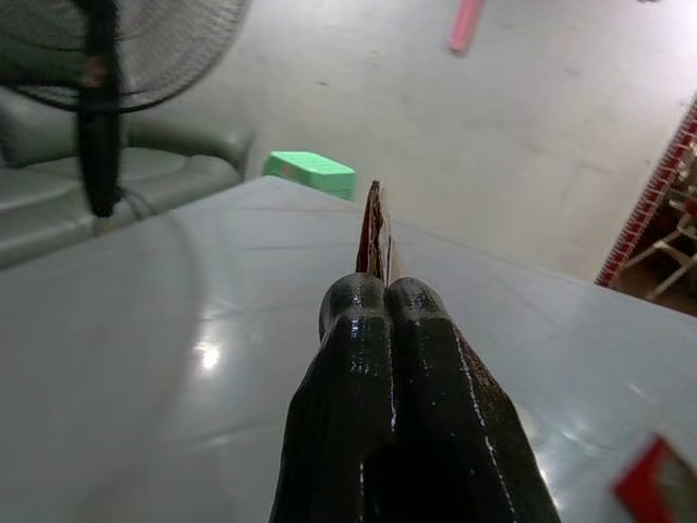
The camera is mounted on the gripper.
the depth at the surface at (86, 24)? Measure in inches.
About 22.4 inches.
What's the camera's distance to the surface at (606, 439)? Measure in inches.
Roughly 12.4 inches.
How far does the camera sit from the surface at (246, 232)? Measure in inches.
I'd estimate 19.5 inches.
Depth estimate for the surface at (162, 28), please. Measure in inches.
Looks like 21.4 inches.
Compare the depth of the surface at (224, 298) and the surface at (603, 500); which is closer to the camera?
The closer one is the surface at (603, 500).
